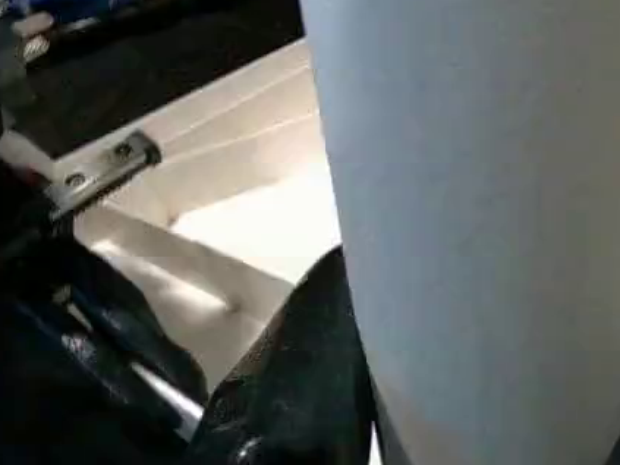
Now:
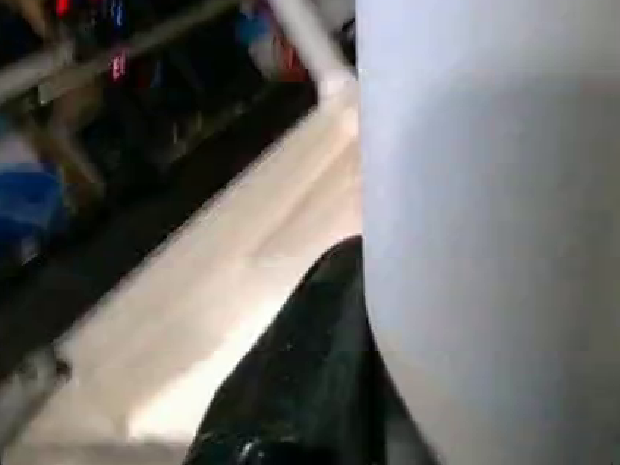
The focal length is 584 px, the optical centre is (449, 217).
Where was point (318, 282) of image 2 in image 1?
on the gripper
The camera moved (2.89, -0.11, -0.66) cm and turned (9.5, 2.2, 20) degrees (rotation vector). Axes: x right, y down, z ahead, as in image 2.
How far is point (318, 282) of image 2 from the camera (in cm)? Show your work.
Same point in image 1: it moves with the camera, so can't triangulate
Depth: about 8.2 cm
